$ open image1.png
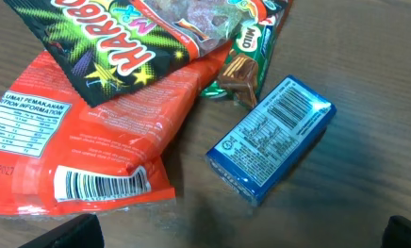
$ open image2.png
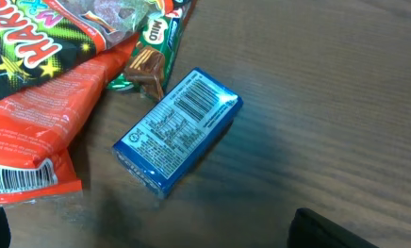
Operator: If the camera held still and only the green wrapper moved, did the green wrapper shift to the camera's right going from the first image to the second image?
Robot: no
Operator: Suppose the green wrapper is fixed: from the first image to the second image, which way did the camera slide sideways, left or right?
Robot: right
